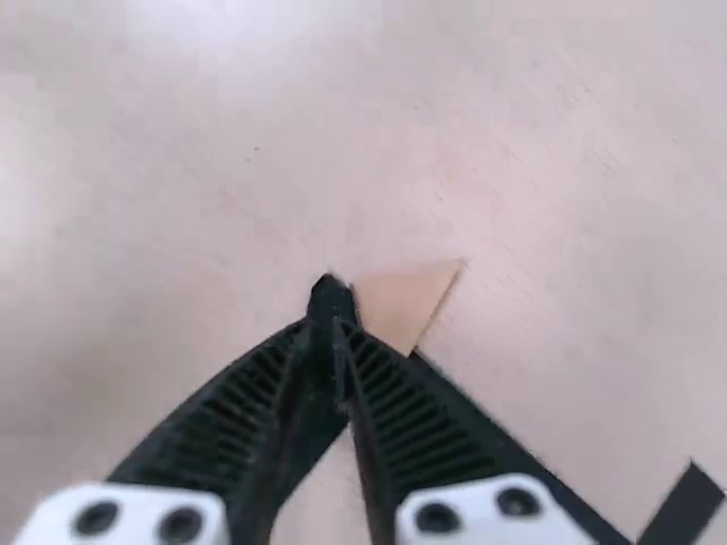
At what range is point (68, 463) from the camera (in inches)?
5.71

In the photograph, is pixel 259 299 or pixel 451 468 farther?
pixel 259 299

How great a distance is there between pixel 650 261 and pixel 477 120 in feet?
0.253

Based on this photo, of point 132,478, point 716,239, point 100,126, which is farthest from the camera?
point 716,239

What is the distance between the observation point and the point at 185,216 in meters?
0.154

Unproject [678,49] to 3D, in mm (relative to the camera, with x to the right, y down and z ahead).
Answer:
(116, -78, 185)

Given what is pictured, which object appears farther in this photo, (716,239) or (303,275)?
(716,239)

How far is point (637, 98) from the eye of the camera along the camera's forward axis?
18.1cm

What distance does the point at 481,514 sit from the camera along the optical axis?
0.074m

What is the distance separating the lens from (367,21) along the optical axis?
0.167 meters

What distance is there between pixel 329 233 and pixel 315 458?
0.068 m

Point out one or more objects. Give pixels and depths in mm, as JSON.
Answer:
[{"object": "tan triangle", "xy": [402, 296], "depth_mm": 163}]

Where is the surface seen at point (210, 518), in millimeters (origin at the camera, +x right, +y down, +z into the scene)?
(-20, 35, 73)

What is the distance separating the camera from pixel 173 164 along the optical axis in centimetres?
15.5

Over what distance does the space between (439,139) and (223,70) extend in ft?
0.233

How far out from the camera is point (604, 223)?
6.93 inches

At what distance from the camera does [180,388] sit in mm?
151

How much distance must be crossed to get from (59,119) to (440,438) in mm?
138
